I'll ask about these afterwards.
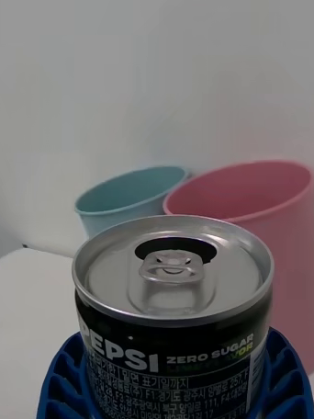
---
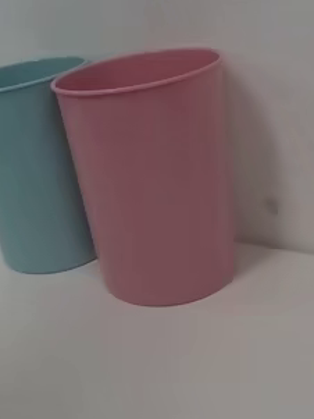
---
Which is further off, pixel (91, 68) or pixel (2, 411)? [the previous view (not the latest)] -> Pixel (91, 68), I'd say.
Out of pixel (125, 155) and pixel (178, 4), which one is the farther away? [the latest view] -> pixel (178, 4)
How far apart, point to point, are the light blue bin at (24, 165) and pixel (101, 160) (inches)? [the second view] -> It's about 5.2 inches.
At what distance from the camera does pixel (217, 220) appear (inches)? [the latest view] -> Close to 20.8 inches.
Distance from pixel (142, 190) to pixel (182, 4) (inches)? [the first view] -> I get 10.4 inches.
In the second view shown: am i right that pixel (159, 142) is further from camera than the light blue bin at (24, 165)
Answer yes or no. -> No.
